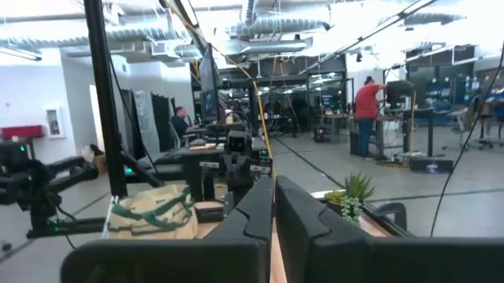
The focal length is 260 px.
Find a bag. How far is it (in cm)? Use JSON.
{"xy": [153, 215], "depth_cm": 52.1}
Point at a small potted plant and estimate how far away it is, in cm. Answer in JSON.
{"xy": [345, 199], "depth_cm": 69.9}
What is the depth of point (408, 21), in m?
5.062
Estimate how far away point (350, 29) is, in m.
5.466
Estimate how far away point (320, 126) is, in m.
6.678
